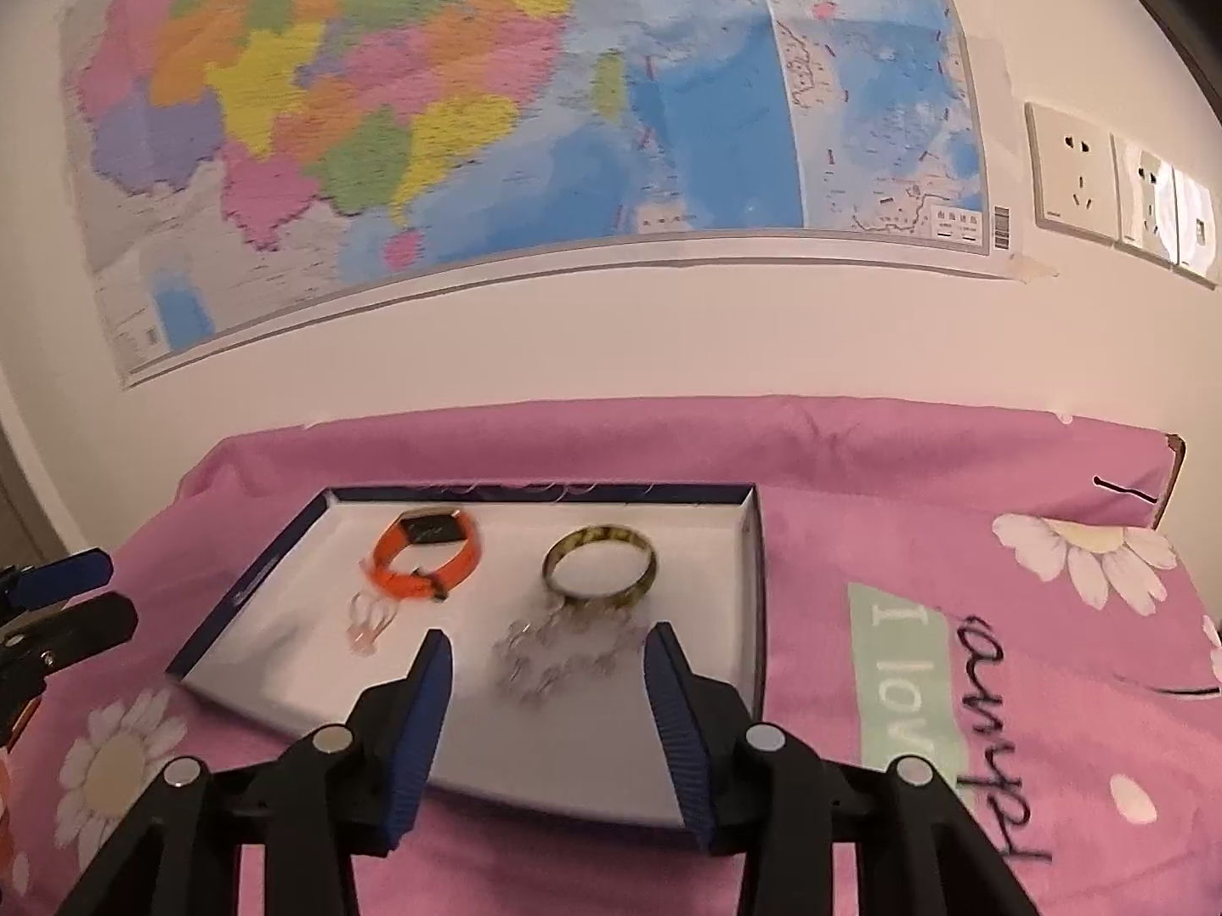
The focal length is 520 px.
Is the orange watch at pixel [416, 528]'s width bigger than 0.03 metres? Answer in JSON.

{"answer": true}

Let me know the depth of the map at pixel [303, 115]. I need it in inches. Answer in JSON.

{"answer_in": 11}

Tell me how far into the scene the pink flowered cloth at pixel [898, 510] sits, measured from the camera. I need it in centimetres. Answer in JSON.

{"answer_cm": 26}

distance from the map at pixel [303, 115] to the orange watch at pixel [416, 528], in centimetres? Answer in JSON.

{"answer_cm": 34}

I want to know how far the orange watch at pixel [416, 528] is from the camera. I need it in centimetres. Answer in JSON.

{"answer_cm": 32}

